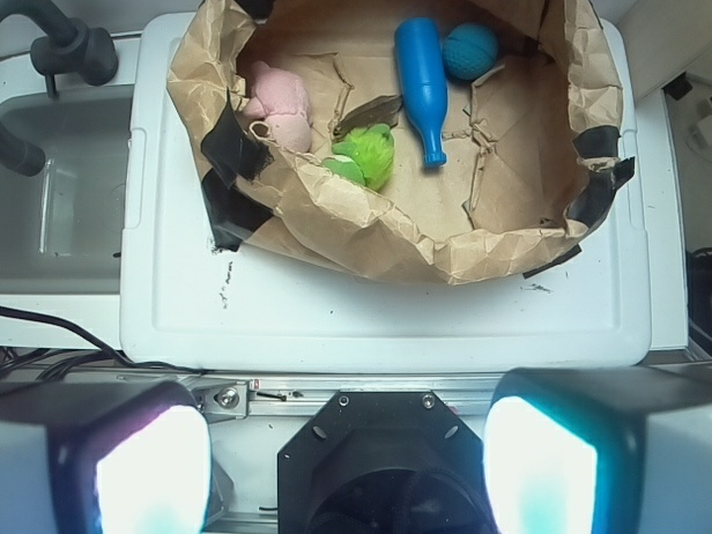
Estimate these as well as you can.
Point to the teal ball. -> x=469, y=51
At which pixel can you see a green plush turtle, and how far away, in mm? -> x=369, y=153, 259 mm
Depth to the spot at x=28, y=102, please. -> 305 mm
How far are the spot at x=169, y=205 and the spot at x=682, y=184 from each other? -> 419 mm
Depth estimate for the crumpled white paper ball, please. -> not visible
